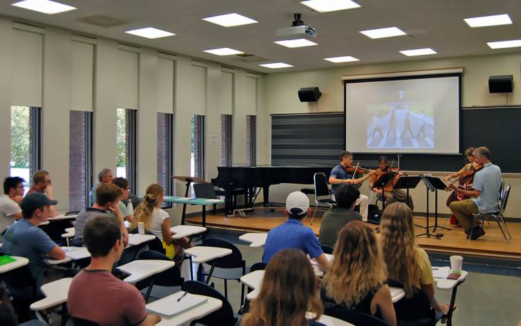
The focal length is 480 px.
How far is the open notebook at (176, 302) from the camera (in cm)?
257.4
